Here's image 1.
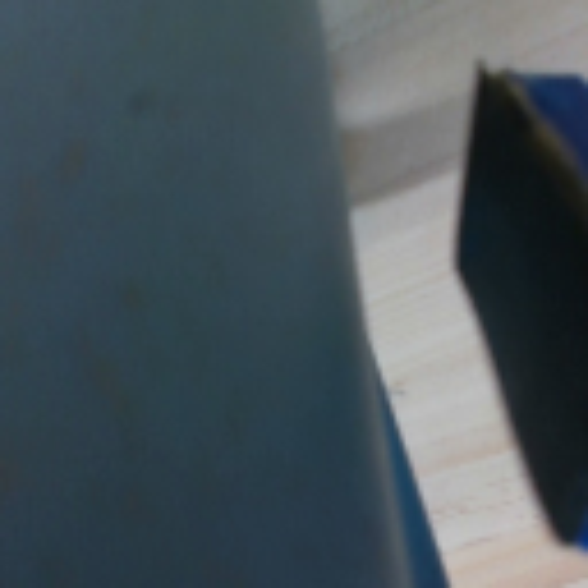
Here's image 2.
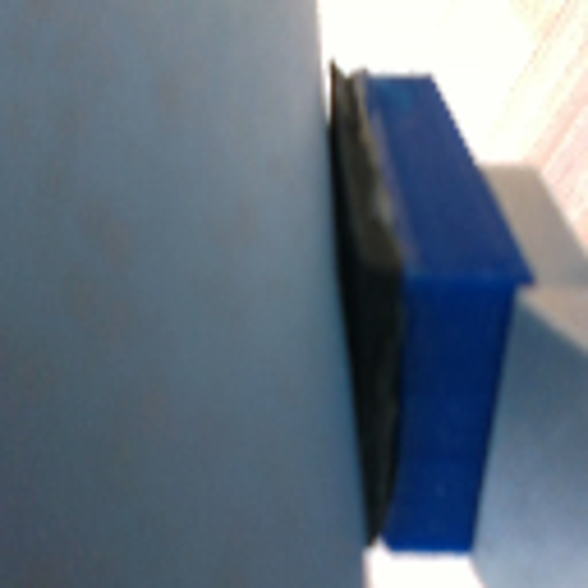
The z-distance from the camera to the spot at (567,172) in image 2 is 28.8 centimetres.
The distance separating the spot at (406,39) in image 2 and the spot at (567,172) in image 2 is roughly 9.9 centimetres.
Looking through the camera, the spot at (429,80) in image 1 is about 11.3 centimetres away.
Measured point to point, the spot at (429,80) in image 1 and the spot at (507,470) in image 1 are 10.8 centimetres apart.
